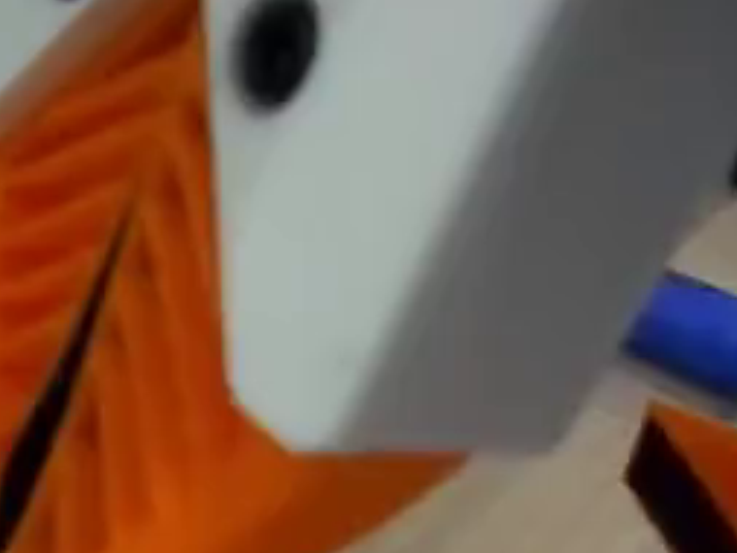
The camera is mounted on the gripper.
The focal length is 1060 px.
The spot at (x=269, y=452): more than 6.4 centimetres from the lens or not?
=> yes
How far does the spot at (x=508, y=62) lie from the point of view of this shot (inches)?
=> Somewhere near 3.4 inches.
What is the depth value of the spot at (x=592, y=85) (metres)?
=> The camera is 0.090 metres from the spot at (x=592, y=85).
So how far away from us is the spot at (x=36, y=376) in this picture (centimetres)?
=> Somewhere near 14.6 centimetres.
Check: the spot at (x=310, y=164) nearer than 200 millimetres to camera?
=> yes
